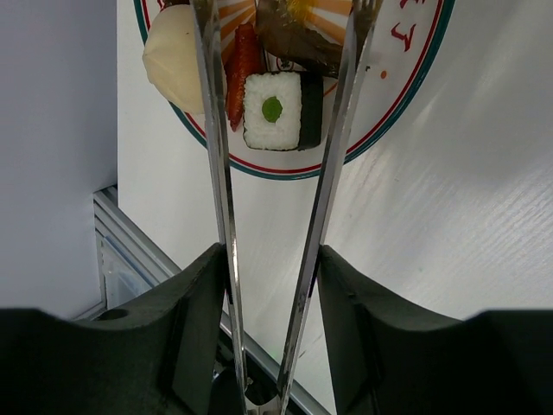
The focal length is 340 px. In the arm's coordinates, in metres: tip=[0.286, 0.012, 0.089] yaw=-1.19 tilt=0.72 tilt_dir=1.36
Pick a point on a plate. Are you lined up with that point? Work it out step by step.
Plate: pixel (411, 26)
Where the gripper would land, going straight down: (352, 192)
Error right in the picture ≈ 0.023 m
Error up in the picture ≈ 0.091 m
Picture right, in the arm's axes = (cos(yaw), sin(yaw)) = (cos(-1.19), sin(-1.19)) = (0.372, -0.928)
Picture up, in the arm's axes = (-sin(yaw), cos(yaw)) = (0.928, 0.372)
Move = error right × picture right + error up × picture up = 0.023 × (0.372, -0.928) + 0.091 × (0.928, 0.372) = (0.093, 0.013) m
Target = tip + move = (0.286, 0.012) + (0.093, 0.013) = (0.379, 0.025) m
Distance to move = √(0.093² + 0.013²) = 0.094 m
Lined up (within 0.02 m)? 0.094 ≥ 0.02, so no
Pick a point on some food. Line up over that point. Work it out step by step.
Food: pixel (282, 101)
Where the gripper would land, going straight down: (352, 192)
Error right in the picture ≈ -0.032 m
Error up in the picture ≈ 0.056 m
Picture right, in the arm's axes = (cos(yaw), sin(yaw)) = (cos(-1.19), sin(-1.19)) = (0.372, -0.928)
Picture up, in the arm's axes = (-sin(yaw), cos(yaw)) = (0.928, 0.372)
Move = error right × picture right + error up × picture up = -0.032 × (0.372, -0.928) + 0.056 × (0.928, 0.372) = (0.040, 0.051) m
Target = tip + move = (0.286, 0.012) + (0.040, 0.051) = (0.326, 0.063) m
Distance to move = √(0.040² + 0.051²) = 0.065 m
Lined up already (within 0.02 m)? 0.065 ≥ 0.02, so no
